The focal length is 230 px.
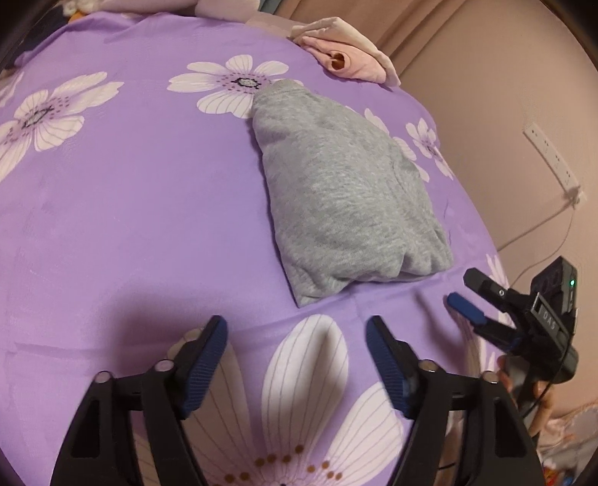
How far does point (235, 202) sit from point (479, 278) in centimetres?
21.4

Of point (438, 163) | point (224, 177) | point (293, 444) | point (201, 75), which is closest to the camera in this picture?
point (293, 444)

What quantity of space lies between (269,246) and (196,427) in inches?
5.02

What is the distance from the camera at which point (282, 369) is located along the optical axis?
126 millimetres

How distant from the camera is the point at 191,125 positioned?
202 mm

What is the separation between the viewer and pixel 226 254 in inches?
5.85

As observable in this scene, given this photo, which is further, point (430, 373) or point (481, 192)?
point (481, 192)

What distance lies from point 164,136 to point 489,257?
25.52 inches

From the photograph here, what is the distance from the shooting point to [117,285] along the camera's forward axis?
4.08 inches

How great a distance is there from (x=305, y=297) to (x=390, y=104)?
2.092 ft

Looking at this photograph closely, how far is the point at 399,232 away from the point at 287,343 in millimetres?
100

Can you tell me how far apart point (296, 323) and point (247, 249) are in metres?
0.060

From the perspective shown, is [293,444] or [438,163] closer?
[293,444]

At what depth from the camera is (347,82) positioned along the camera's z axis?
1.514ft

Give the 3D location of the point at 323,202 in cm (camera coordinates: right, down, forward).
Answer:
(1.5, -2.6, 14.5)

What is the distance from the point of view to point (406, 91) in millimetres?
1170

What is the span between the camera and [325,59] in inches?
16.52

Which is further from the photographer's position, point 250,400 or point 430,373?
point 250,400

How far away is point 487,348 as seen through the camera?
247 millimetres

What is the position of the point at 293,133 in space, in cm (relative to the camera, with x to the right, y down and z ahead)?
(-0.4, -8.9, 17.7)

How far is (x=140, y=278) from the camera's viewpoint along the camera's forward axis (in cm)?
11.3

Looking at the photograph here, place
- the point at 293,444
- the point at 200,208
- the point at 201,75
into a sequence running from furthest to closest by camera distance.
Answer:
the point at 201,75 > the point at 200,208 > the point at 293,444

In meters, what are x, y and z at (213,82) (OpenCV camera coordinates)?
(-0.129, -0.246, 0.278)
